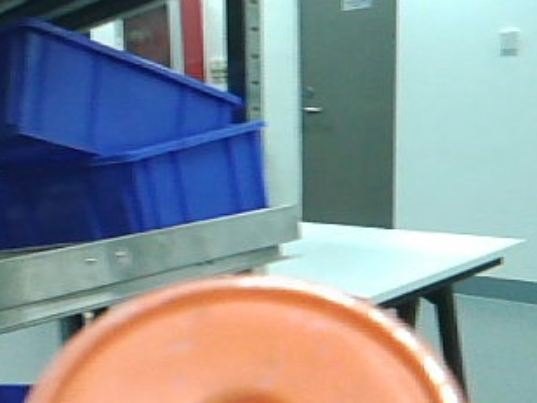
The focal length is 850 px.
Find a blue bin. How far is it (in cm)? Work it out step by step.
Pixel: (26, 92)
Opposite edges: (70, 31), (86, 155)
Apparent size = sqrt((86 - 70)**2 + (155 - 31)**2) = 125 px
Actual size ~ 16.8 cm
Depth = focal length * actual size / apparent size = 850 * 16.8 / 125 = 114.2 cm
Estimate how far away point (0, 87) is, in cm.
115.0
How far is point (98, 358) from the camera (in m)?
0.09
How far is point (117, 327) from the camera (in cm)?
9.4
